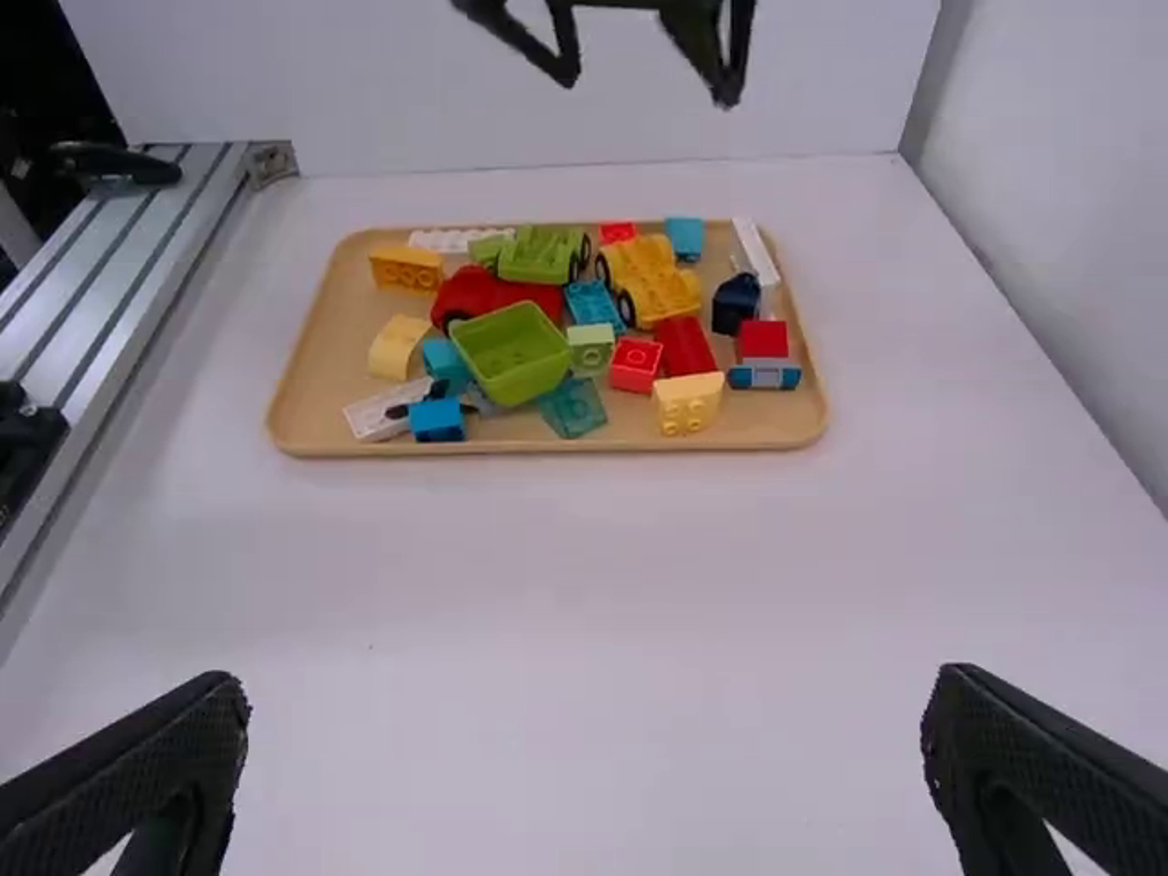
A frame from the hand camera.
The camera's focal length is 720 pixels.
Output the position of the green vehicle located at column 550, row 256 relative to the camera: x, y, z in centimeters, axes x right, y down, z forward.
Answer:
(-2.8, -14.8, 55.9)
